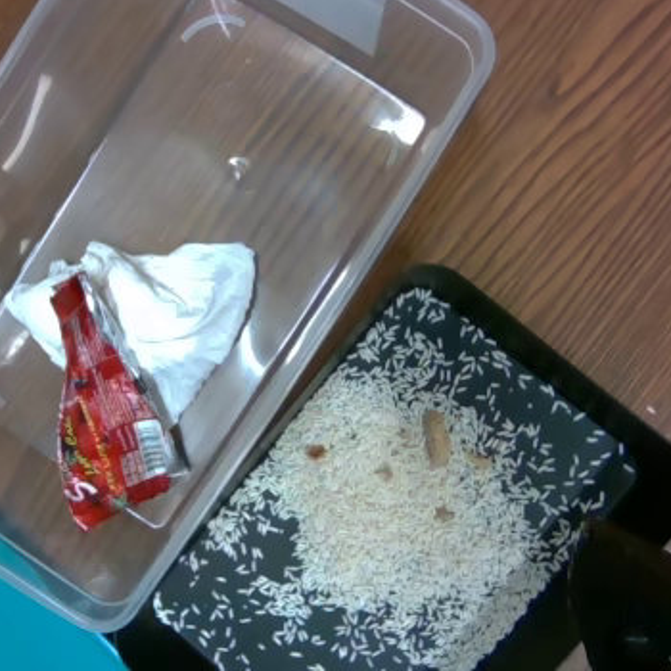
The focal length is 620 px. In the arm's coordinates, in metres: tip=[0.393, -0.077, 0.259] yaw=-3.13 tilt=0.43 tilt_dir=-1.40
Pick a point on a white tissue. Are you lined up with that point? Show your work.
White tissue: pixel (175, 296)
Where the gripper would land: (306, 382)
Error right in the picture ≈ -0.072 m
Error up in the picture ≈ 0.049 m
Picture right, in the arm's axes = (cos(yaw), sin(yaw)) = (cos(-3.13), sin(-3.13)) = (-1.000, -0.012)
Picture up, in the arm's axes = (-sin(yaw), cos(yaw)) = (0.012, -1.000)
Move = error right × picture right + error up × picture up = -0.072 × (-1.000, -0.012) + 0.049 × (0.012, -1.000) = (0.073, -0.048) m
Goal = tip + move = (0.393, -0.077) + (0.073, -0.048) = (0.466, -0.125) m
Length of the move = √(0.073² + (-0.048)²) = 0.087 m
Lined up (within 0.02 m)? 0.087 ≥ 0.02, so no
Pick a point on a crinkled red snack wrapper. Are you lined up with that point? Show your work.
Crinkled red snack wrapper: pixel (115, 443)
Where the gripper would land: (306, 382)
Error right in the picture ≈ -0.104 m
Error up in the picture ≈ -0.033 m
Picture right, in the arm's axes = (cos(yaw), sin(yaw)) = (cos(-3.13), sin(-3.13)) = (-1.000, -0.012)
Picture up, in the arm's axes = (-sin(yaw), cos(yaw)) = (0.012, -1.000)
Move = error right × picture right + error up × picture up = -0.104 × (-1.000, -0.012) + (-0.033) × (0.012, -1.000) = (0.104, 0.034) m
Goal = tip + move = (0.393, -0.077) + (0.104, 0.034) = (0.497, -0.043) m
Length of the move = √(0.104² + 0.034²) = 0.109 m
Lined up (within 0.02 m)? 0.109 ≥ 0.02, so no
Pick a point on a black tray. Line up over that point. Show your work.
Black tray: pixel (652, 509)
Where the gripper would land: (306, 382)
Error right in the picture ≈ 0.181 m
Error up in the picture ≈ -0.062 m
Picture right, in the arm's axes = (cos(yaw), sin(yaw)) = (cos(-3.13), sin(-3.13)) = (-1.000, -0.012)
Picture up, in the arm's axes = (-sin(yaw), cos(yaw)) = (0.012, -1.000)
Move = error right × picture right + error up × picture up = 0.181 × (-1.000, -0.012) + (-0.062) × (0.012, -1.000) = (-0.182, 0.060) m
Goal = tip + move = (0.393, -0.077) + (-0.182, 0.060) = (0.211, -0.017) m
Length of the move = √((-0.182)² + 0.060²) = 0.192 m
Lined up to begin with (within 0.02 m)? 0.192 ≥ 0.02, so no
